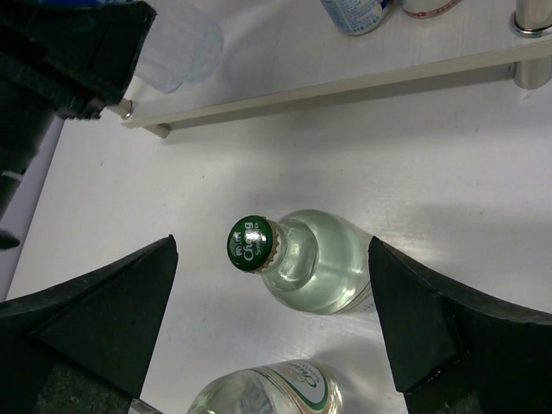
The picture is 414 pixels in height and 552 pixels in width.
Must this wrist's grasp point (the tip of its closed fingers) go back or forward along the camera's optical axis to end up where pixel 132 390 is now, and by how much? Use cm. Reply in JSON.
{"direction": "back", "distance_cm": 4.1}

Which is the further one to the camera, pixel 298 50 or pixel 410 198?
pixel 298 50

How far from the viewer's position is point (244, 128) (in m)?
0.428

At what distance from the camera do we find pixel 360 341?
0.931ft

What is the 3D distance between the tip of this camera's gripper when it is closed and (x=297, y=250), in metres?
0.022

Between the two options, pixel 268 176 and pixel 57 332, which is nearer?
pixel 57 332

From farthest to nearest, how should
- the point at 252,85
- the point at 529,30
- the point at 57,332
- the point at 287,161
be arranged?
1. the point at 287,161
2. the point at 252,85
3. the point at 529,30
4. the point at 57,332

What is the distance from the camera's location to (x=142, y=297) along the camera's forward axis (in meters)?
0.115

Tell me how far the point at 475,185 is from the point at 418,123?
0.248ft

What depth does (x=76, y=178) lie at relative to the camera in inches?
25.62

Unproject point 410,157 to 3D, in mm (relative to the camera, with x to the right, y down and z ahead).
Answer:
(114, -43, 302)

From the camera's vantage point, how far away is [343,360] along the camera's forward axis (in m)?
0.287

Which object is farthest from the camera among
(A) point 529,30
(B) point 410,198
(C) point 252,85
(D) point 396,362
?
(C) point 252,85

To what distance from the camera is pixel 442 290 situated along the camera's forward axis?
0.287 ft

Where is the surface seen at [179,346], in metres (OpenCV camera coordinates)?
(-0.120, 0.164, 0.392)

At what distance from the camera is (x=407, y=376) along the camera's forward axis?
0.100m

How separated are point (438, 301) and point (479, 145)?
23.9 centimetres

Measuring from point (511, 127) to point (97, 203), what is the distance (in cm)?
59.6

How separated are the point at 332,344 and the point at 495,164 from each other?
7.87 inches

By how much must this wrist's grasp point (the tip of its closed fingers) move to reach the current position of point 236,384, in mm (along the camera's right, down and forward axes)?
(-23, 90, 54)

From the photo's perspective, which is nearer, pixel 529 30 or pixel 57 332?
pixel 57 332

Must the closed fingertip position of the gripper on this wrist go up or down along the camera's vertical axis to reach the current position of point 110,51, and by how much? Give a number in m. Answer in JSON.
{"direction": "up", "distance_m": 0.127}

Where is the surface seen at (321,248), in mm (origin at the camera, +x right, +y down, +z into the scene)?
(21, 23, 183)

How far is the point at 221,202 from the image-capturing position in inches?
16.40

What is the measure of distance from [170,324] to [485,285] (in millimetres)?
339

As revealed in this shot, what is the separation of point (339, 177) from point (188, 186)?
221mm

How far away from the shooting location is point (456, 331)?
0.233ft
